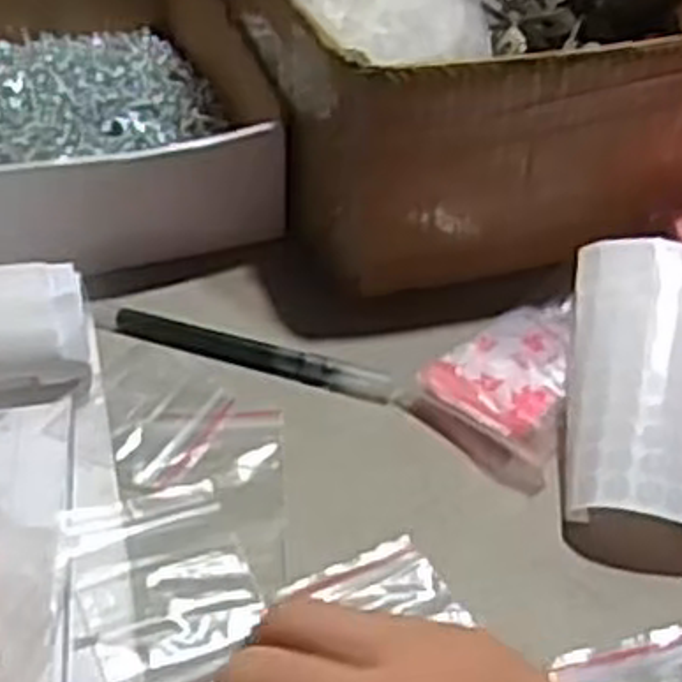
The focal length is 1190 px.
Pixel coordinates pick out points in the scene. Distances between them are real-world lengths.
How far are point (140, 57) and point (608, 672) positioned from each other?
463mm

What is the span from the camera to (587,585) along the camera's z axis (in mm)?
448

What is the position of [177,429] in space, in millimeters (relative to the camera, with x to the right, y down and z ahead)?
(-66, 36, 491)

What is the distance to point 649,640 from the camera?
1.389 ft

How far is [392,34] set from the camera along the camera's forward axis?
21.86 inches

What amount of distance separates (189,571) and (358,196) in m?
0.19

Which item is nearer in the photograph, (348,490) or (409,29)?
(348,490)

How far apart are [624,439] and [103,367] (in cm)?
21.8

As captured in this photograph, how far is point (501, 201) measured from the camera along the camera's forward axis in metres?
0.56

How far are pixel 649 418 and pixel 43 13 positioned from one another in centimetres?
47.5

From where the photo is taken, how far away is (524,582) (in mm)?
453

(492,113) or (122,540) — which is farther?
(492,113)

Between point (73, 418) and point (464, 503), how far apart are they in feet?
0.53

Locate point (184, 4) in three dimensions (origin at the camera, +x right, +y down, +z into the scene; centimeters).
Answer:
(-9.6, -20.7, 73.1)

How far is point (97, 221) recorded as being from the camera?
56.7cm

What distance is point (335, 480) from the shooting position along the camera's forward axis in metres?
0.49

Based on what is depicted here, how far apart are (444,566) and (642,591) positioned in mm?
75

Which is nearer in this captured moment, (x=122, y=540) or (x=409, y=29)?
(x=122, y=540)

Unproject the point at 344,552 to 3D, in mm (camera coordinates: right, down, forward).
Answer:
(2, 82, 464)

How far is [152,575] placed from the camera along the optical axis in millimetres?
442

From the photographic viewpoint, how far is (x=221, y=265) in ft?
1.94
